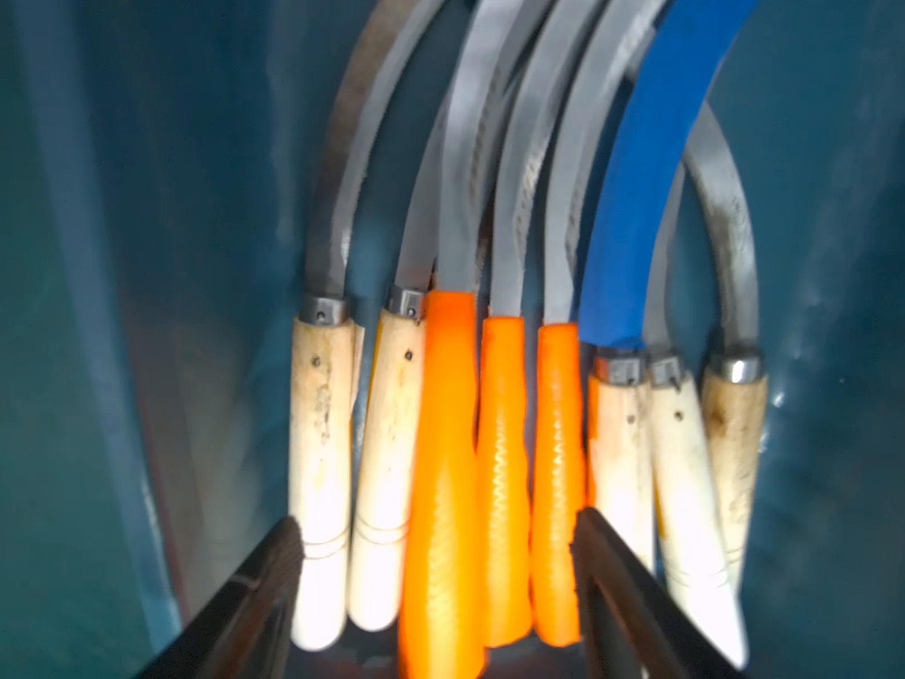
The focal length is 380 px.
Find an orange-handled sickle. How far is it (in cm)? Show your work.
Position in the image: (558, 448)
Edges: (553, 645), (566, 323)
Apparent size = √((566 − 553)² + (645 − 323)²) = 322 px
Real size ≈ 13.2 cm
Distance = focal length × real size ÷ apparent size = 380 × 13.2 ÷ 322 = 15.6 cm
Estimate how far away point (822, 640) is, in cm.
15.3
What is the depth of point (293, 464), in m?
0.14
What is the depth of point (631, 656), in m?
0.08
